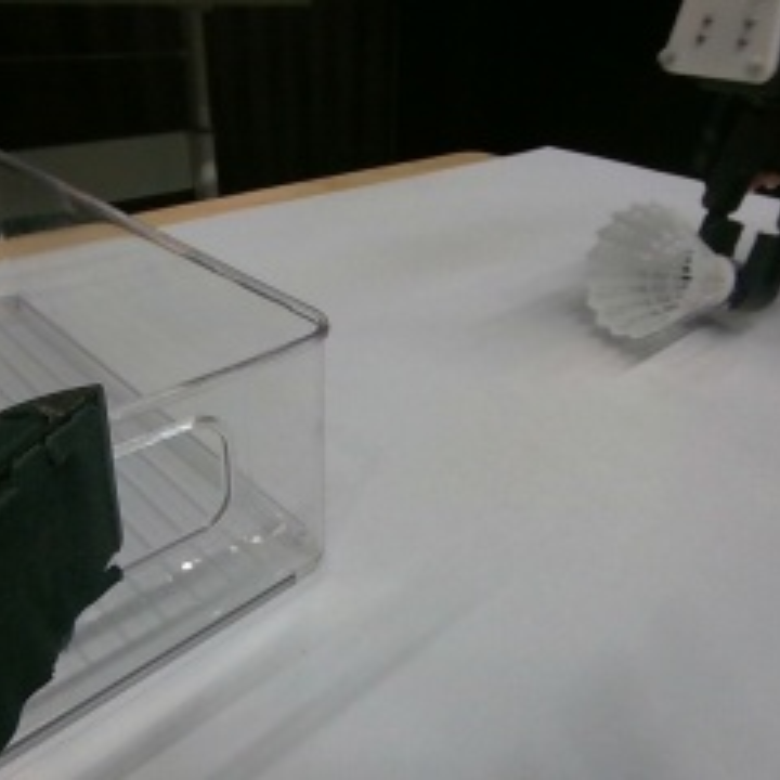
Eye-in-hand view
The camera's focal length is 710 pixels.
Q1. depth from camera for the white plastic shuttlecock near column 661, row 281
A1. 35.8 cm

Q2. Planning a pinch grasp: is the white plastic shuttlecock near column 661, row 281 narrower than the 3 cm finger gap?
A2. nope

